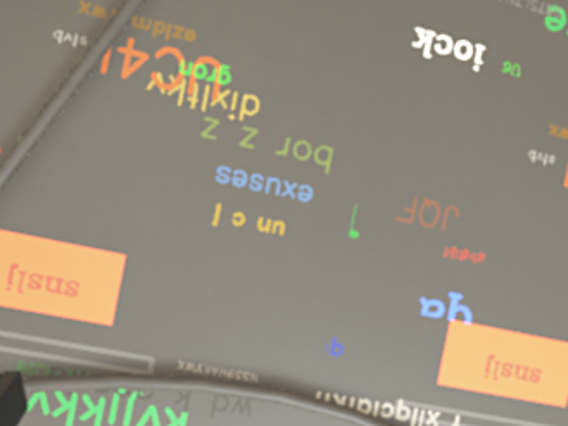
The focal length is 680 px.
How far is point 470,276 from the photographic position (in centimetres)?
23.5

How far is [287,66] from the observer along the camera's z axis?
0.762ft

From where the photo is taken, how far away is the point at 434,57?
238 millimetres

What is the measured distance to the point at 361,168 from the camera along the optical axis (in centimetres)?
23.3

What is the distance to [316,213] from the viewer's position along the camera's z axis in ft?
0.756

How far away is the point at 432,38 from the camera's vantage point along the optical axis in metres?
0.239
